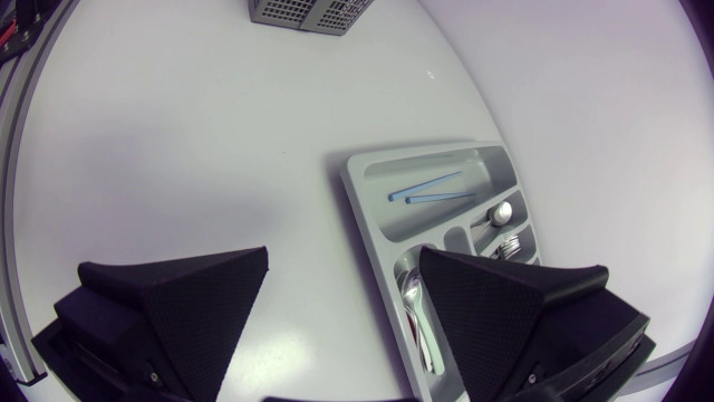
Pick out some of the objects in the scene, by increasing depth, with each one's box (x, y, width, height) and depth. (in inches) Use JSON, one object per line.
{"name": "metal spoon", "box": [399, 269, 46, 106], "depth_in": 8.6}
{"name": "gray cutlery tray", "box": [341, 142, 199, 260], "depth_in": 9.8}
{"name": "gray cutlery basket", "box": [249, 0, 125, 36], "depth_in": 10.5}
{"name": "metal spoon", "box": [472, 201, 40, 38], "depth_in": 14.5}

